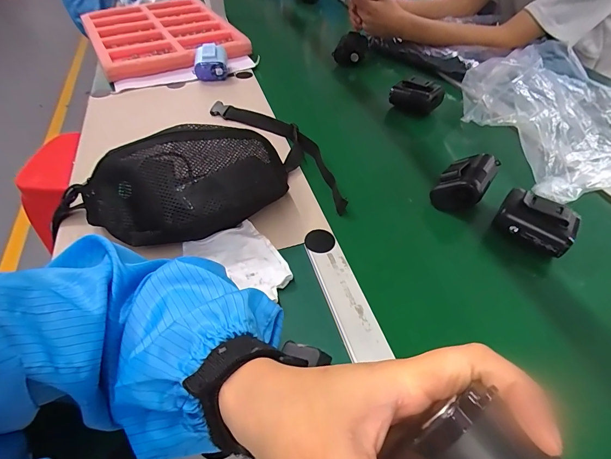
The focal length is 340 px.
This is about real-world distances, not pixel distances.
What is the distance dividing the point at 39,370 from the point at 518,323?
0.477 m

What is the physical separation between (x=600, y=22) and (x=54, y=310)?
117.9 cm

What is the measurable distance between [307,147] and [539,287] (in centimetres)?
36.5

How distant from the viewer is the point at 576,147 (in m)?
0.542

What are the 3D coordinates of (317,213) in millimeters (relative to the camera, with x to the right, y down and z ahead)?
(16, -22, 469)

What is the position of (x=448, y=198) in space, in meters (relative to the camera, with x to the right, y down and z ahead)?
(0.192, -0.042, 0.461)

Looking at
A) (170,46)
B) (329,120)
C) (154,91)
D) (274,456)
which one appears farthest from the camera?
(329,120)

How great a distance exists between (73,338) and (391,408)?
192mm

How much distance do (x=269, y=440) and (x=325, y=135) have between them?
99.6 centimetres

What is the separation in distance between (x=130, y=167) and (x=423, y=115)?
1.790 ft

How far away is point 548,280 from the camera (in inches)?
16.18

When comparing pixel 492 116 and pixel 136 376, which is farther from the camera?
pixel 492 116

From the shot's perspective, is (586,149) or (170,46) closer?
(586,149)

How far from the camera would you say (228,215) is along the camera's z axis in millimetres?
397

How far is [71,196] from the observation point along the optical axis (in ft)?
1.527

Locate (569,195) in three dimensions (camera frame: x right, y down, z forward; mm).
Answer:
(381, -49, 494)

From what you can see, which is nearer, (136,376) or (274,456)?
(274,456)

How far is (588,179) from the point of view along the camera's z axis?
1.709 ft

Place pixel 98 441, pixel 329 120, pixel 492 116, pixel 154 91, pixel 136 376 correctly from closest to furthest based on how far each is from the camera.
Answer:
pixel 136 376
pixel 98 441
pixel 492 116
pixel 154 91
pixel 329 120

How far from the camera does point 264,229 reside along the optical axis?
1.539 feet

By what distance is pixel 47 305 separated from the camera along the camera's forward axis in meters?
0.212

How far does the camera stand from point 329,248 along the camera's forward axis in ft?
1.420

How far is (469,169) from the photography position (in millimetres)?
464
